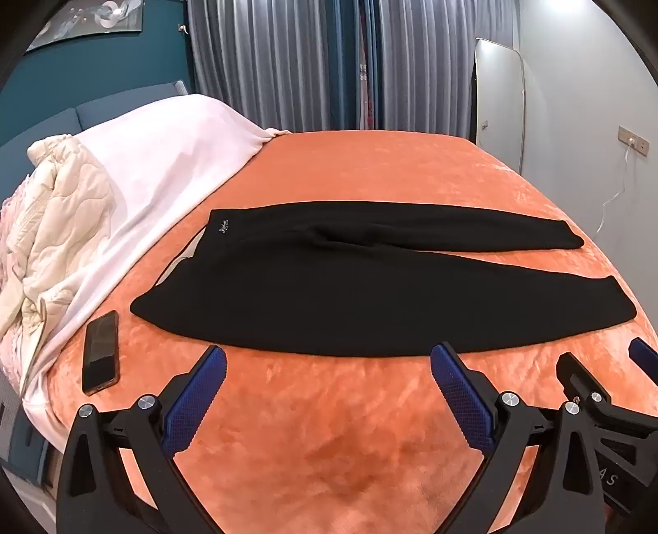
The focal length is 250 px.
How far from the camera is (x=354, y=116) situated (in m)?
1.728

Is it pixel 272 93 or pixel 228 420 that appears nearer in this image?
pixel 228 420

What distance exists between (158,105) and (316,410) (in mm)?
1088

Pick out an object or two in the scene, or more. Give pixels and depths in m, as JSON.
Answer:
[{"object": "orange bed", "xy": [329, 431], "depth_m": 0.212}]

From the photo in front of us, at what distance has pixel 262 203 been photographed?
622 millimetres

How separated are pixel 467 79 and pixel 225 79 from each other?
2.004m

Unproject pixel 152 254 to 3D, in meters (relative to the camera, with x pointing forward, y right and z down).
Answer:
(0.486, -0.407, -0.048)

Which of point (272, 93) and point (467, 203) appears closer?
point (467, 203)

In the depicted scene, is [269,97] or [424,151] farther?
[269,97]

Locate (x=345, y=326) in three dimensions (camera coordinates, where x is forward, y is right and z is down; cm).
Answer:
(30.6, 2.0, 6.2)

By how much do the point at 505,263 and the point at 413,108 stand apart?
1.829 meters

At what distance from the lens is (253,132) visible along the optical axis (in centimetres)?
112.7

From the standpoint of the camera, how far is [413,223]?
466mm

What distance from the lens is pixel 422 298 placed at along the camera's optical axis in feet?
1.082

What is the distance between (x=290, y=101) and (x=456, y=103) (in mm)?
1343

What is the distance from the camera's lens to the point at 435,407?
220mm

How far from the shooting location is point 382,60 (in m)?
1.376

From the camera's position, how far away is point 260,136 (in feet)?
3.915
